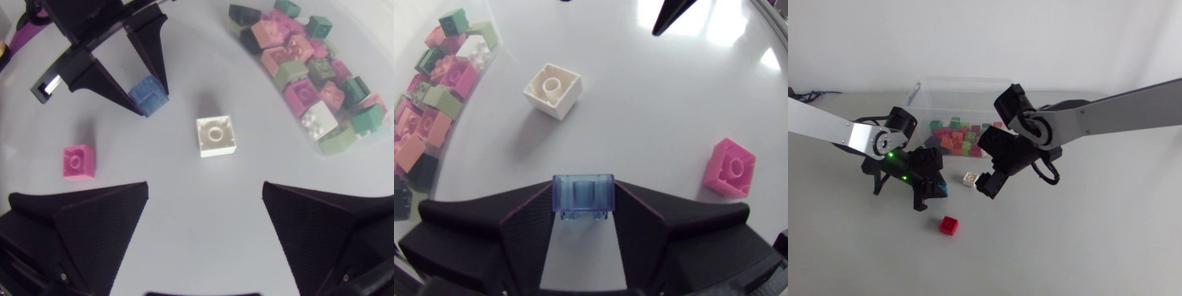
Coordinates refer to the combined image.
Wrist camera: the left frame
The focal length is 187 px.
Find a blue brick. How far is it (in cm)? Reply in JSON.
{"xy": [147, 97], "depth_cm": 17.1}
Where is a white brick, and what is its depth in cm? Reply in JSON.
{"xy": [216, 135], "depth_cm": 16.7}
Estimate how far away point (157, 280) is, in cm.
13.6
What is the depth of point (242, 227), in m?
0.158
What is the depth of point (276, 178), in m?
0.176
